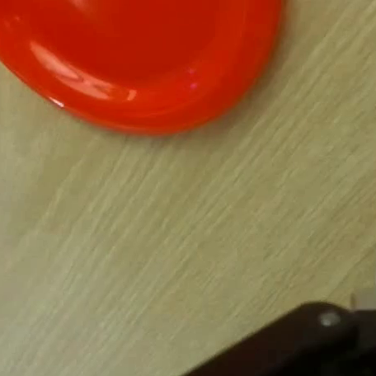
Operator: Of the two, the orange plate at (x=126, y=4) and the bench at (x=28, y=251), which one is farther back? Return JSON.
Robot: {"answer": "bench"}
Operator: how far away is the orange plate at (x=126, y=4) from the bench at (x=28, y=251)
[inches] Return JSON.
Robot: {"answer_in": 7}
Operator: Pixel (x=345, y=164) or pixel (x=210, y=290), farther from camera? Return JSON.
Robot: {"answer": "pixel (x=210, y=290)"}
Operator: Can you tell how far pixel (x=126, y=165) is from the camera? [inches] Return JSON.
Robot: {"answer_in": 12}
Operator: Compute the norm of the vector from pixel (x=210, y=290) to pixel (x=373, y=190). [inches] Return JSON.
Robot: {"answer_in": 4}
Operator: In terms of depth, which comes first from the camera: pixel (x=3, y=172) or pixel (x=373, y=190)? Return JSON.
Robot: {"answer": "pixel (x=373, y=190)"}
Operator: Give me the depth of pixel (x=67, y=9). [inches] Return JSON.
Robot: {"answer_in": 10}
